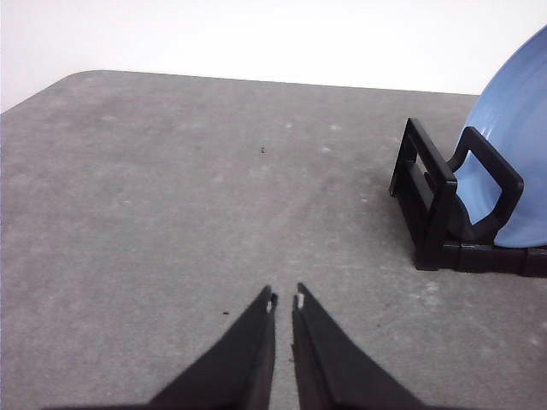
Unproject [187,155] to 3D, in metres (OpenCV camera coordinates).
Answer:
(-0.112, -0.057, 0.449)

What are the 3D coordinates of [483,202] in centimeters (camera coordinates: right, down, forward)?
(17.2, -0.2, 33.9)

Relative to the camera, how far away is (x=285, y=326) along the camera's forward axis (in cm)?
25.2

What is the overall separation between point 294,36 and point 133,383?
1.964 ft

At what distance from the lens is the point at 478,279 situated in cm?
30.1

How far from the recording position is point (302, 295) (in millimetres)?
115

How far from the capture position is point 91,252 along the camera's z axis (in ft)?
0.986

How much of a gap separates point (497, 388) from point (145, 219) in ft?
0.933

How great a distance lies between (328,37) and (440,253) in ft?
1.591

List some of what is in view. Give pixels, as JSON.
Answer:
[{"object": "blue plate", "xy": [513, 162]}]

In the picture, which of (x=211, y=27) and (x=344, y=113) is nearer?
(x=344, y=113)

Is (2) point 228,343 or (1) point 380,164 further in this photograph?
(1) point 380,164

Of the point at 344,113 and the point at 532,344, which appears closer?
the point at 532,344

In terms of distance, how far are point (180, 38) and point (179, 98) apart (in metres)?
0.139

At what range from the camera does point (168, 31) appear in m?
0.665

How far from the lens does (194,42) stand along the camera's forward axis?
0.674 metres

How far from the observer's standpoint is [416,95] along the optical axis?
68.7cm

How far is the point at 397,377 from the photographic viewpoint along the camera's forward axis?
0.742ft
